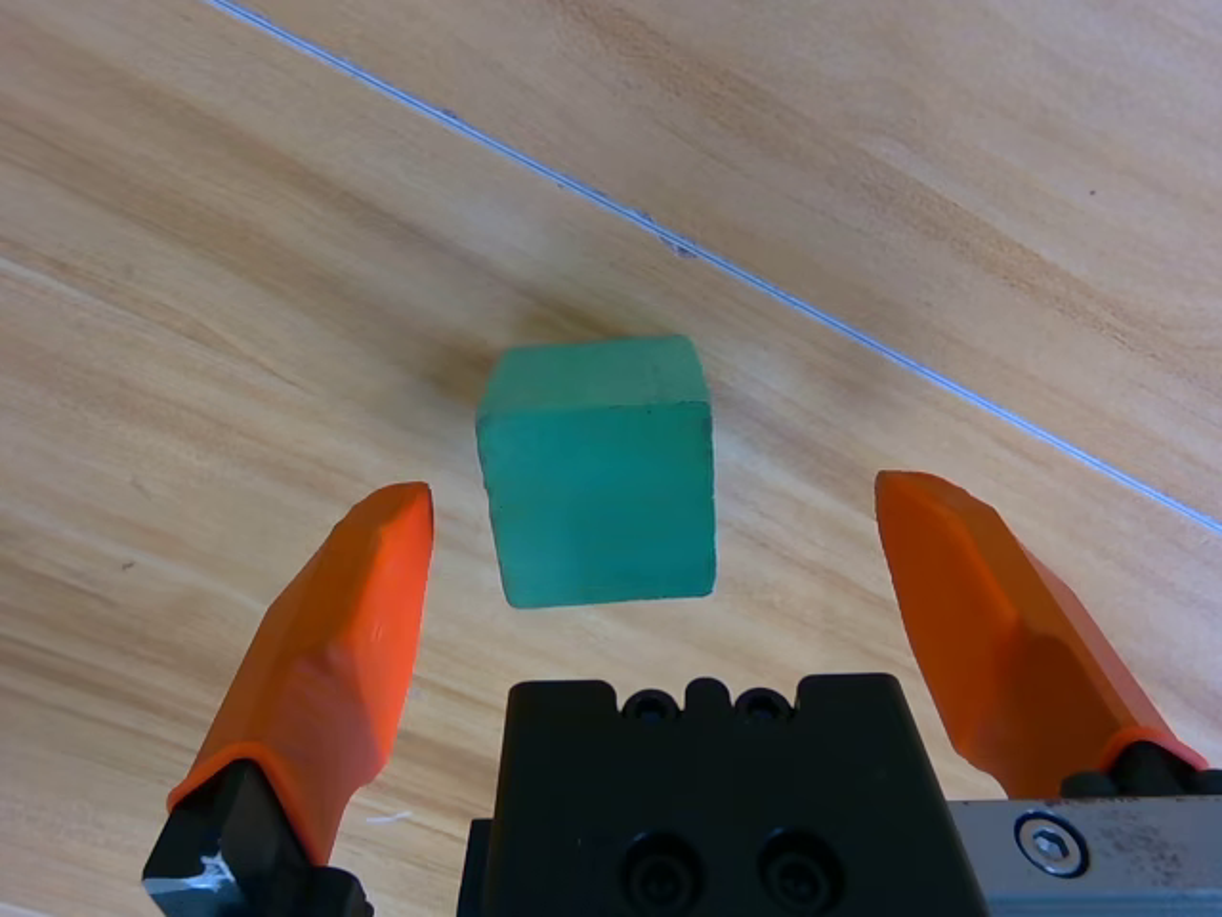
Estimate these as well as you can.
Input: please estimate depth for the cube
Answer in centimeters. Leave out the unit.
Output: 13.2
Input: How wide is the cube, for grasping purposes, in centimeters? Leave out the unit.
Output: 4.0
